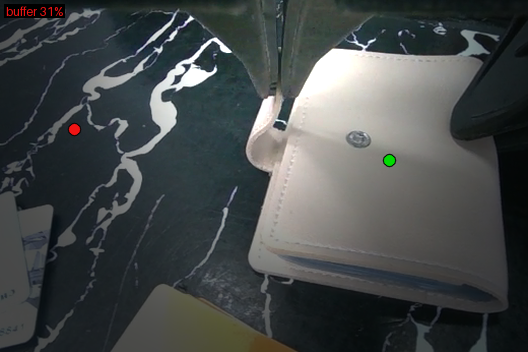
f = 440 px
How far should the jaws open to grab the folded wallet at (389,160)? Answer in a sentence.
To grasp the folded wallet at (389,160), the gripper must open about 0.078 meters.
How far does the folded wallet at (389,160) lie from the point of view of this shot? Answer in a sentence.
In camera coordinates, the folded wallet at (389,160) has a depth of 0.155 meters.
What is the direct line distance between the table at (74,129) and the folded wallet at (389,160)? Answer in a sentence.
distance from the table at (74,129) to the folded wallet at (389,160) is roughly 0.146 meters
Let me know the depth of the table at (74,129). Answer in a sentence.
The table at (74,129) lies at roughly 0.208 meters from the camera.
